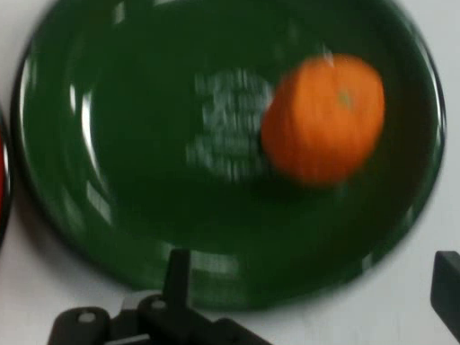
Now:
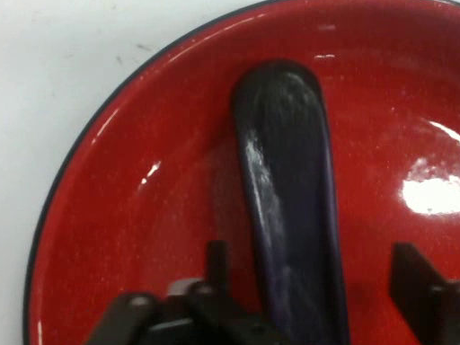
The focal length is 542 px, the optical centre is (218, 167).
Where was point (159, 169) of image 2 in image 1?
out of view
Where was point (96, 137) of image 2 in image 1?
out of view
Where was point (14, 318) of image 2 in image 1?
out of view
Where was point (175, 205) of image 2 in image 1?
out of view
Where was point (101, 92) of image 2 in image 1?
out of view
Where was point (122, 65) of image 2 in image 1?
out of view
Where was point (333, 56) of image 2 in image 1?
out of view
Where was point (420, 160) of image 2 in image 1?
out of view
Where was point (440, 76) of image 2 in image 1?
out of view
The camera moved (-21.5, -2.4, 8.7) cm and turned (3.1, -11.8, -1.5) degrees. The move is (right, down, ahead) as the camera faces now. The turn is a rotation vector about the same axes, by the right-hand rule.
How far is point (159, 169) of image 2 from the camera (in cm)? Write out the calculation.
Same point in image 1: out of view, so can't triangulate
Estimated depth ≈ 24.4 cm
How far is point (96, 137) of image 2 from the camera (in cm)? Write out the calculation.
Same point in image 1: out of view, so can't triangulate
Estimated depth ≈ 22.3 cm
